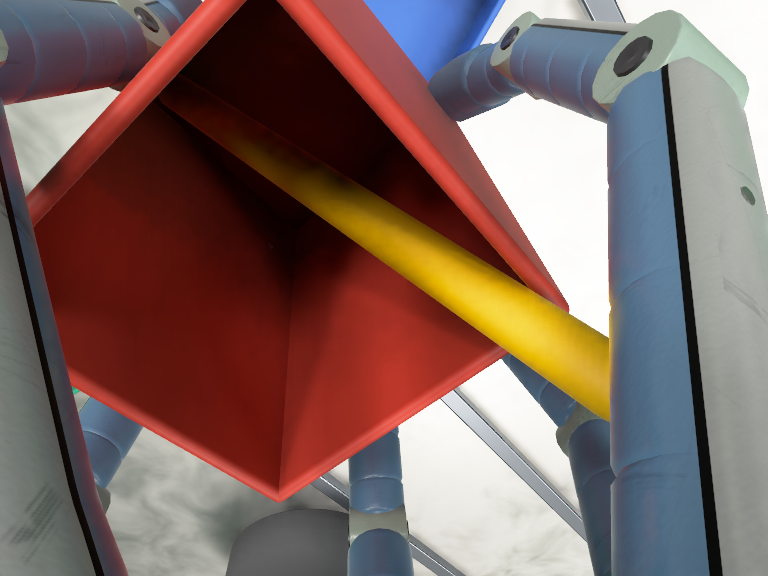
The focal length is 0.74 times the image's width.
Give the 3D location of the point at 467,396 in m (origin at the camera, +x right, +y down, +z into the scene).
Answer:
(0.075, 0.097, 0.510)

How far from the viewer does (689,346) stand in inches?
1.86

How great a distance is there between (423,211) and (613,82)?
71 mm

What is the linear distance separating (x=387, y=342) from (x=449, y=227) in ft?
0.102

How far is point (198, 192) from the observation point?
0.158 m

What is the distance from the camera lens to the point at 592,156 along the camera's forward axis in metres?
0.389

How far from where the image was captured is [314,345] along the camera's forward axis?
0.453 feet

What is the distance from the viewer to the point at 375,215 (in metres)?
0.104

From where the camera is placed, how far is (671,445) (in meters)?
0.044

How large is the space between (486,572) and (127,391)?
2.227 ft

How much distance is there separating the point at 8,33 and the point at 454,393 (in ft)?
1.483

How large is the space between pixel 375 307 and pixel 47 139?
1.087 feet

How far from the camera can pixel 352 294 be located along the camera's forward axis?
141mm

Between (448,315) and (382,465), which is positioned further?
(382,465)

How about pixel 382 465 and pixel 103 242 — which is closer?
pixel 103 242

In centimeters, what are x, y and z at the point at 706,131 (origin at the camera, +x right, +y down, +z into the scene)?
(3.4, -1.6, 6.0)

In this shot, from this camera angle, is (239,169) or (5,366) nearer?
(5,366)

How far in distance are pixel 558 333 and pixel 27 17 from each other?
8.1 centimetres

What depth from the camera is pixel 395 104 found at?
0.071 meters

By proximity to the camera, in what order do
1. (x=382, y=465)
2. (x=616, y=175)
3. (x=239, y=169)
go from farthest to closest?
(x=239, y=169) > (x=382, y=465) > (x=616, y=175)

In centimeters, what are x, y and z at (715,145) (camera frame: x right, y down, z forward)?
(3.4, -1.5, 5.9)

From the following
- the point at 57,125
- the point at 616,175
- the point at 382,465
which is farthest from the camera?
the point at 57,125

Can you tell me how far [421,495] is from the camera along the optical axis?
0.586m
